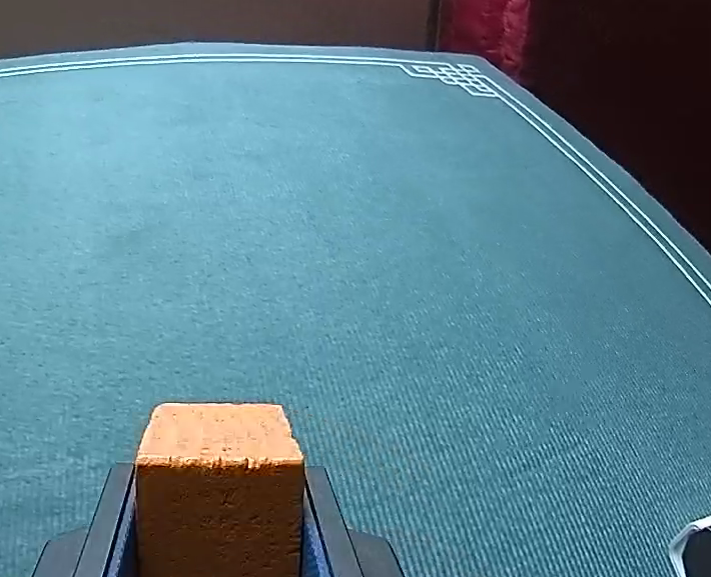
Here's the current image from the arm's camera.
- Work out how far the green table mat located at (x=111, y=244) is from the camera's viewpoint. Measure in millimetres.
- It's roughly 257 mm from the lens.
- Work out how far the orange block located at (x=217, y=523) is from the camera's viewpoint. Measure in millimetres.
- It's roughly 96 mm from the lens.
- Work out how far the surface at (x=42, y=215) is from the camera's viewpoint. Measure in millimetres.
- It's roughly 264 mm from the lens.
